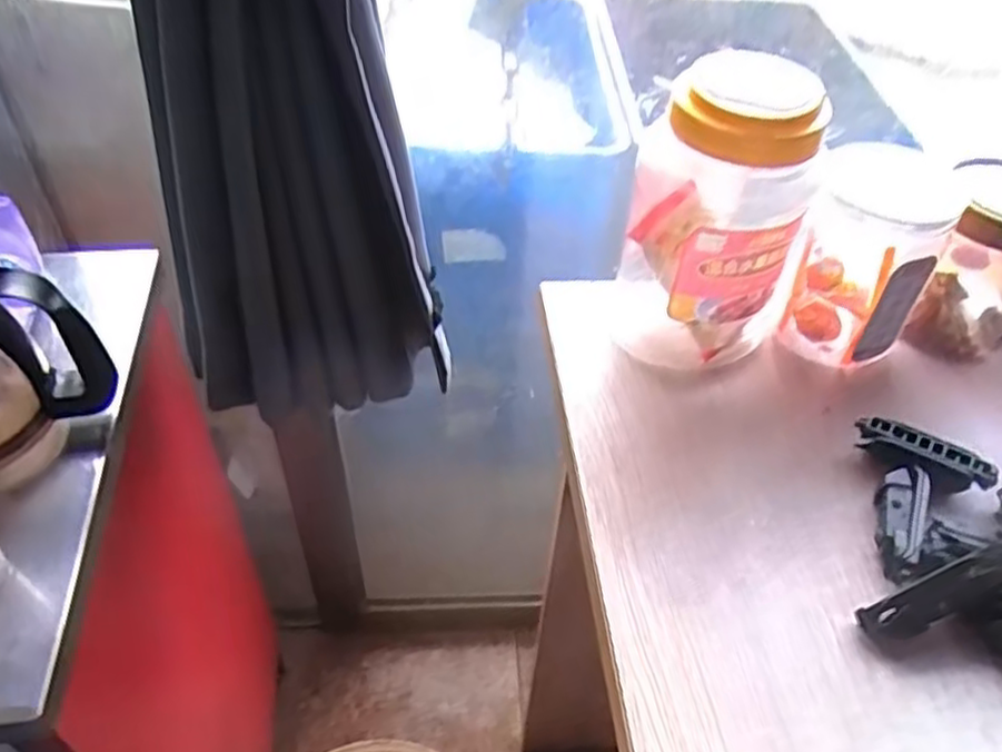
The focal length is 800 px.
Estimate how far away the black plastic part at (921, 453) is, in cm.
46.8
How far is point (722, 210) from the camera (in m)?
0.444
